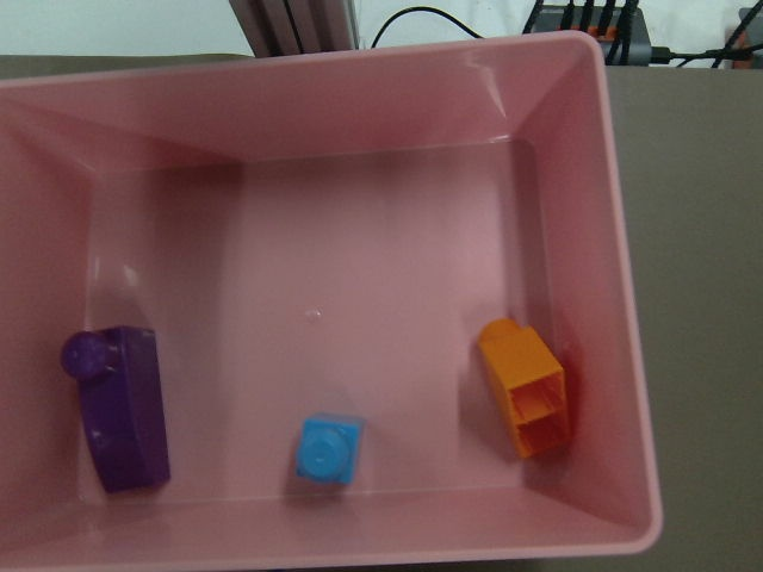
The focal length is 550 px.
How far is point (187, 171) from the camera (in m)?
0.38
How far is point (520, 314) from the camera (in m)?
0.34
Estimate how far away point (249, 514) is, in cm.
31.1
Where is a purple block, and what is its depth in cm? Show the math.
Pixel: (112, 364)
Edges: (105, 329), (127, 489)
Size in pixels = √((127 - 105)² + (489 - 329)²) = 162 px
Real size ≈ 9.3 cm
Distance = focal length · real size / size in pixels = 550 · 9.3 / 162 = 31.6 cm
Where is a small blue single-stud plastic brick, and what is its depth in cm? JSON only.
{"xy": [327, 453], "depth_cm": 28.2}
